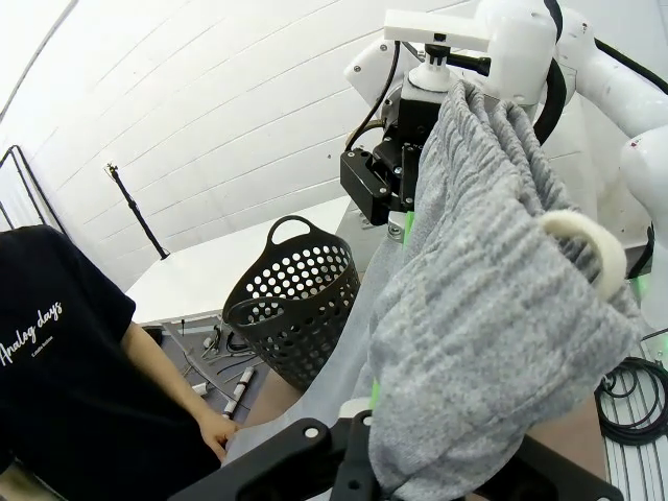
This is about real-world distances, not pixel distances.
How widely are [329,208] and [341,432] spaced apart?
1.290 m

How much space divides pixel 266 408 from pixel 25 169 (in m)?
3.244

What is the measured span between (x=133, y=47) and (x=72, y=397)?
6.436 feet

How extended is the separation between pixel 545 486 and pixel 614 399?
23.54 inches

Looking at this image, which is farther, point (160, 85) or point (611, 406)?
point (160, 85)

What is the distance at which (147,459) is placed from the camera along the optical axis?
50.4 centimetres

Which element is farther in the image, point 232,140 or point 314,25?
point 232,140

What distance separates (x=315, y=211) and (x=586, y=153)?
4.070 ft

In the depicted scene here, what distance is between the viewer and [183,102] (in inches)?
71.30

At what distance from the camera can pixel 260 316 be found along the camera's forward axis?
67.7 cm

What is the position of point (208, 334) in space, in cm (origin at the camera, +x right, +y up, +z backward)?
(-92.7, -58.2, -265.1)

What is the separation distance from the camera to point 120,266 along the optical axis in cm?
278.8

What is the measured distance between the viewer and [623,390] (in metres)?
0.466

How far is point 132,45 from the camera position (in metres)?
1.652

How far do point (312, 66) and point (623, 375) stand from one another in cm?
164.1

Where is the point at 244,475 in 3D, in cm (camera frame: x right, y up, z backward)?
(-2.1, -5.1, -7.6)

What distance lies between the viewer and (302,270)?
2.392ft

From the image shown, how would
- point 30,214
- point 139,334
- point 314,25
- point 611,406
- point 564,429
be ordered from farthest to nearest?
1. point 30,214
2. point 314,25
3. point 139,334
4. point 611,406
5. point 564,429

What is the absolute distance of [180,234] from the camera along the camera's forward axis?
2.376m

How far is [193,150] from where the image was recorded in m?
1.969

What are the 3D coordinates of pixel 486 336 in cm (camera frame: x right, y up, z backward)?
(2.7, -1.4, -6.2)

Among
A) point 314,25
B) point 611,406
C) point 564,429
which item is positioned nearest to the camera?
point 564,429

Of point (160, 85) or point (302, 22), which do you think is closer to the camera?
point (302, 22)
